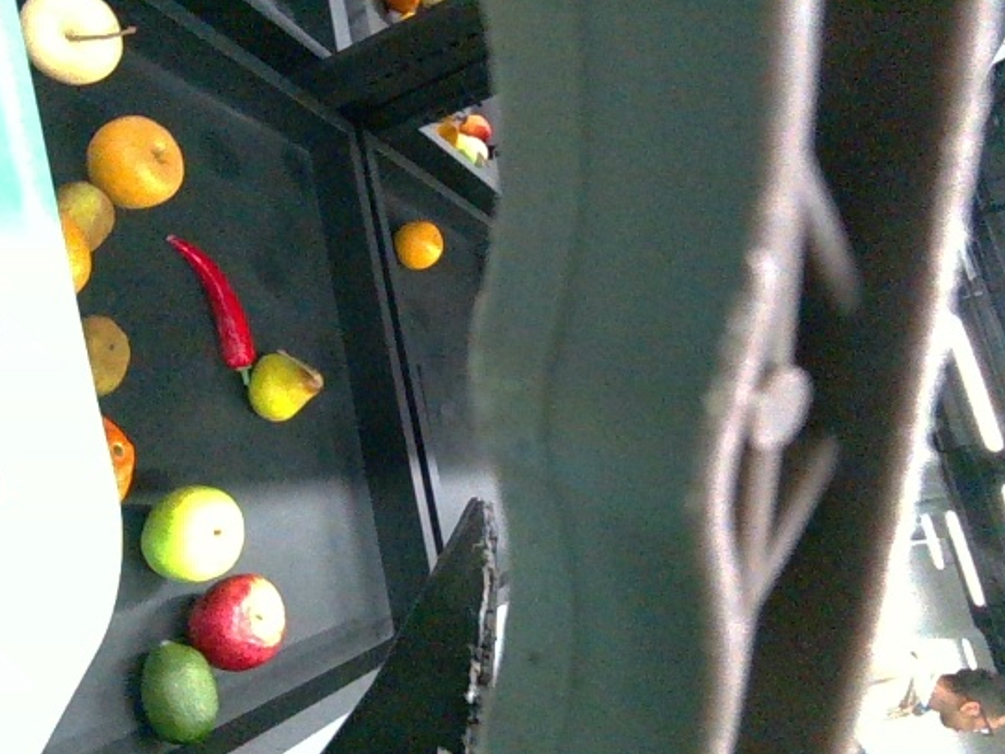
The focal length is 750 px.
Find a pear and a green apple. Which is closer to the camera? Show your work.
Pear: at (285, 386), depth ≈ 76.3 cm
Green apple: at (192, 535), depth ≈ 60.0 cm
Comparison: 60.0 < 76.3
Closer: green apple
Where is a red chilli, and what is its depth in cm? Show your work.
Pixel: (218, 304)
Edge pixels: (190, 242), (249, 367)
Span in the image = √((249 − 190)² + (367 − 242)²) = 138 px
Actual span ≈ 14.0 cm
Depth = focal length × actual span ÷ span in the image = 750 × 14.0 ÷ 138 = 76.1 cm
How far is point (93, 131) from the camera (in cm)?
69.0
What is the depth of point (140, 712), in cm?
58.3
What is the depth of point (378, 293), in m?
1.001
